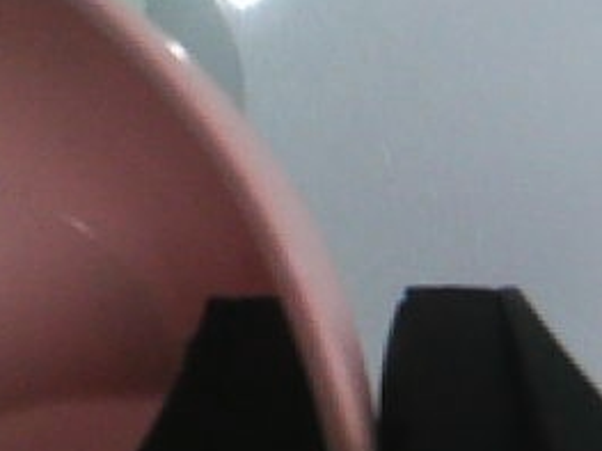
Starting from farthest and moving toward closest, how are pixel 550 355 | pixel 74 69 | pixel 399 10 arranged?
pixel 399 10 → pixel 74 69 → pixel 550 355

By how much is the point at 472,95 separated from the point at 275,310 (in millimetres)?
209

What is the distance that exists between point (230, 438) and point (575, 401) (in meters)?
0.029

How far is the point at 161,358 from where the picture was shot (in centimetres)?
15.9

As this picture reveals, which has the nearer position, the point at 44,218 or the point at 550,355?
the point at 550,355

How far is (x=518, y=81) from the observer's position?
0.309m

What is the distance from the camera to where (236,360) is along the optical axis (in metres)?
0.105

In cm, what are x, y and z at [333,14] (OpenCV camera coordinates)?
(0.9, -6.1, 32.5)

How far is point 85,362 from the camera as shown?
0.162 meters

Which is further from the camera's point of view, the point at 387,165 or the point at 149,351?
the point at 387,165

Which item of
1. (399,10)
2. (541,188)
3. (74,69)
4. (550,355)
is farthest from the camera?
(399,10)

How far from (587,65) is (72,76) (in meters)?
0.199

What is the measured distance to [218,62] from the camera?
1.081 ft

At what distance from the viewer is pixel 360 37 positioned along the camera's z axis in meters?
0.322

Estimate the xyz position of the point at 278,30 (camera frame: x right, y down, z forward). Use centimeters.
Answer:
(-0.7, -5.7, 32.8)

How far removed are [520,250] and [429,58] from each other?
0.061 metres

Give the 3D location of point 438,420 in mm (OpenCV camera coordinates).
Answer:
(12, 16, 98)

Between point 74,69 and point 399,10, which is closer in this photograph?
point 74,69

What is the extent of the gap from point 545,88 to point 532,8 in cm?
2.5

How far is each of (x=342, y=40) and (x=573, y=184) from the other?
7.8 cm

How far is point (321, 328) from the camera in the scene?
0.107m

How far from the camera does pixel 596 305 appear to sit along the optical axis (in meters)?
0.292

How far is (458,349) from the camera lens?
108 millimetres
